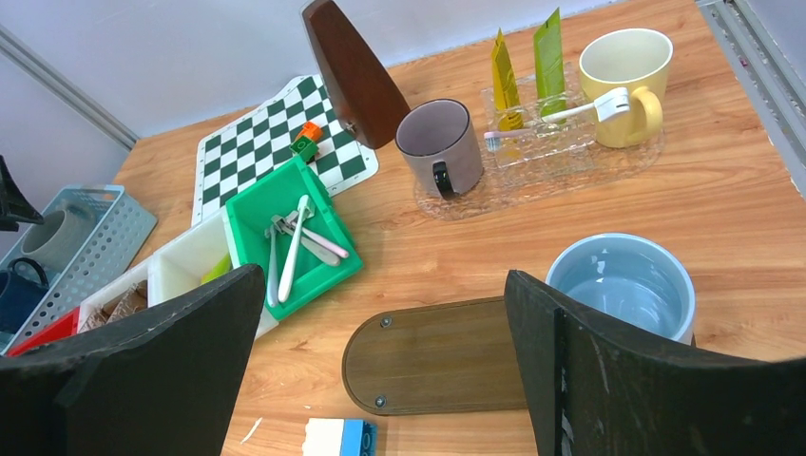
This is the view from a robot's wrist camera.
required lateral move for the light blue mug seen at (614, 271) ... Right.
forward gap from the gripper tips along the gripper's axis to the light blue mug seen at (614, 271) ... 97 mm.
